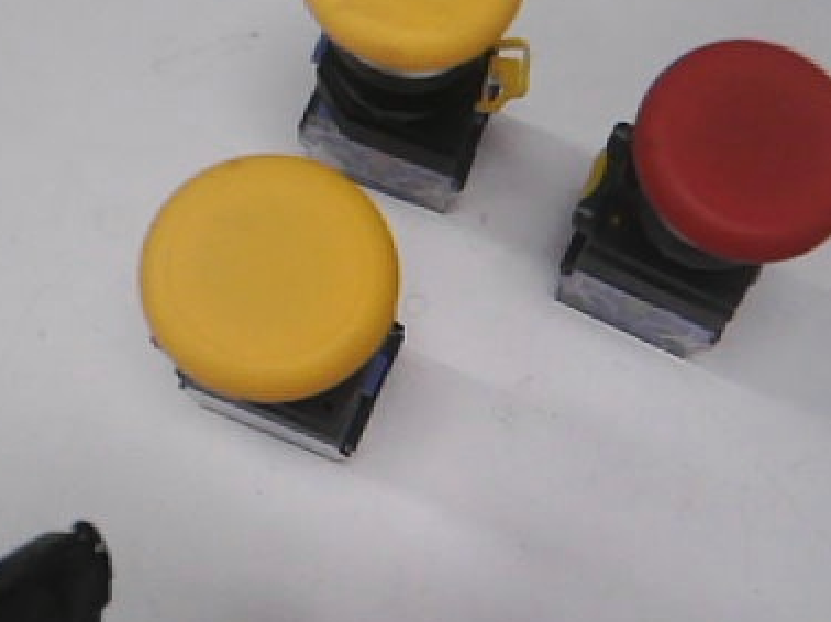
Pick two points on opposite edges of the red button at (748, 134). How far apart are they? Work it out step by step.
Real size ~ 3.8 cm
Edges: (748, 40), (748, 262)
Size in pixels = 262 - 40 = 222 px
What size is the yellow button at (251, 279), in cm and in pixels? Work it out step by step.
Real size ~ 3.7 cm
Edges: (141, 279), (396, 279)
Size in pixels = 396 - 141 = 255 px
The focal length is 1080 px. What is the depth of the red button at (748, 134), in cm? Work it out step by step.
Depth = focal length * real size / size in pixels = 1080 * 3.8 / 222 = 18.5 cm
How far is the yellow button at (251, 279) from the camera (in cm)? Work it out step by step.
Depth = focal length * real size / size in pixels = 1080 * 3.7 / 255 = 15.7 cm
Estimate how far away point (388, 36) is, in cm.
17.1
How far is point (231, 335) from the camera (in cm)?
15.5
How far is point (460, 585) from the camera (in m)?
0.23
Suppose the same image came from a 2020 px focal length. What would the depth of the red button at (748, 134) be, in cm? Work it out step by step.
Depth = focal length * real size / size in pixels = 2020 * 3.8 / 222 = 34.6 cm
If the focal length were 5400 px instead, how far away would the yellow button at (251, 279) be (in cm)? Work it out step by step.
Depth = focal length * real size / size in pixels = 5400 * 3.7 / 255 = 78.4 cm
